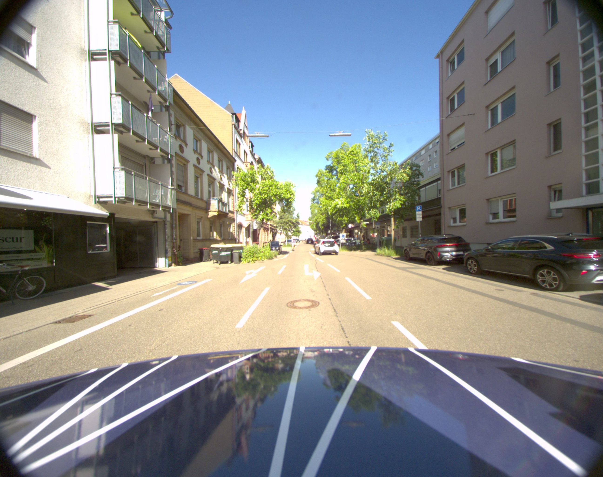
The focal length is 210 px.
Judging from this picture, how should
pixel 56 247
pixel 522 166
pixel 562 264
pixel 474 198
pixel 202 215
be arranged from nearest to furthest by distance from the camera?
pixel 562 264, pixel 56 247, pixel 522 166, pixel 474 198, pixel 202 215

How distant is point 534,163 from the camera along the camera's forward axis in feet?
32.8

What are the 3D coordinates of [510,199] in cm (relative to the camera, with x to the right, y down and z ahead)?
(1122, -221, 1141)

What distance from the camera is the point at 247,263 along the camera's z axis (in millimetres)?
15143

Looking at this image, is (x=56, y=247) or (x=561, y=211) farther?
(x=561, y=211)

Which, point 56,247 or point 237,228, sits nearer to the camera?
point 56,247

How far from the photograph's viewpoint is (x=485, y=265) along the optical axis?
7693 millimetres

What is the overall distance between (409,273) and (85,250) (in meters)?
13.2

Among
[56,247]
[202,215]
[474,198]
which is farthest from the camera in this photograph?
[202,215]

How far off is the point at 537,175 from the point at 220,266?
57.6 feet

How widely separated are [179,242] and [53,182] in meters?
8.28

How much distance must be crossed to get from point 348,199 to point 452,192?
937 cm

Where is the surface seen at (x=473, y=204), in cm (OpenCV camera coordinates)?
(1105, -237, 1373)

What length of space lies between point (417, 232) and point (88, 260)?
28.5m

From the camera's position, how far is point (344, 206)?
2260cm

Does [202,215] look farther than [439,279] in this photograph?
Yes

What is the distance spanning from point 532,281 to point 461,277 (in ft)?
8.64

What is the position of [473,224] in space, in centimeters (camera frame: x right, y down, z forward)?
(1106, -104, 1373)

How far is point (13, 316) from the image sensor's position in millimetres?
5192

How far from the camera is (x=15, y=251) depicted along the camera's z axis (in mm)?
5975

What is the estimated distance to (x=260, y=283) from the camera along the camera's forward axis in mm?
8255

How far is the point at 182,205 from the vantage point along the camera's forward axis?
45.7ft

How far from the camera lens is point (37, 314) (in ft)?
17.5
